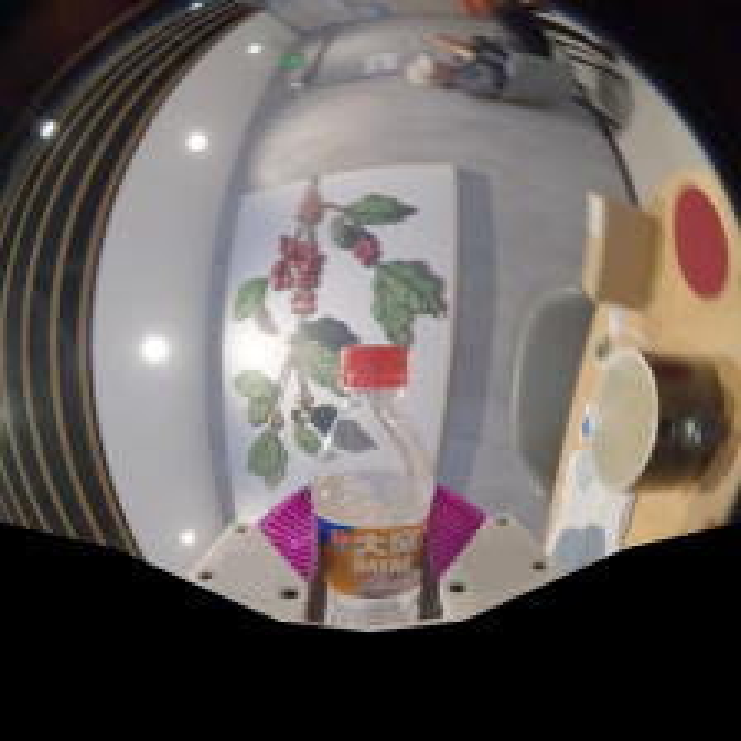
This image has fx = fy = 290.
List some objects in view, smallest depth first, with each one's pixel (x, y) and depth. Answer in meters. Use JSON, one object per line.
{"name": "gray chair", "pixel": [554, 335], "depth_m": 0.856}
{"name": "berry plant painting", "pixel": [302, 401], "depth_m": 1.356}

